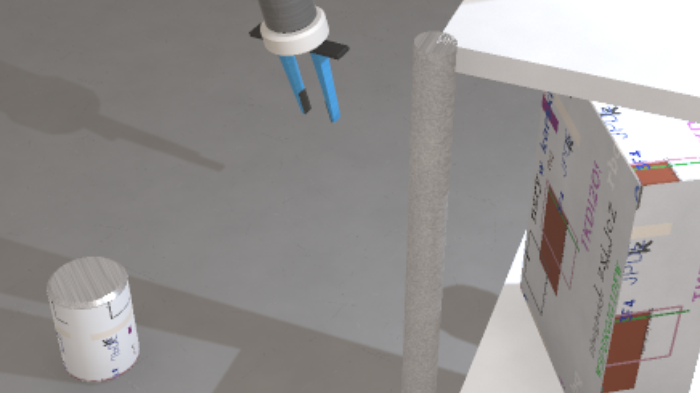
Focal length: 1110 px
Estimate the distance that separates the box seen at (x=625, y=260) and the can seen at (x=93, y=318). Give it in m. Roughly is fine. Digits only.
0.66

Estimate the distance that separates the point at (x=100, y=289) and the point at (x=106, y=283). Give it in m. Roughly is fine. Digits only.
0.01

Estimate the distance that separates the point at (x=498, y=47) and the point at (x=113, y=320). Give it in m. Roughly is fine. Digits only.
0.75

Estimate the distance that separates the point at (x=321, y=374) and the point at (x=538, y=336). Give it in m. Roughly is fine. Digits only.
0.45

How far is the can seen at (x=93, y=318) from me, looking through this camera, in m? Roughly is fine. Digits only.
1.10

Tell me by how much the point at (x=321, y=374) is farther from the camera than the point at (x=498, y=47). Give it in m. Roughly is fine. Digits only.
0.71

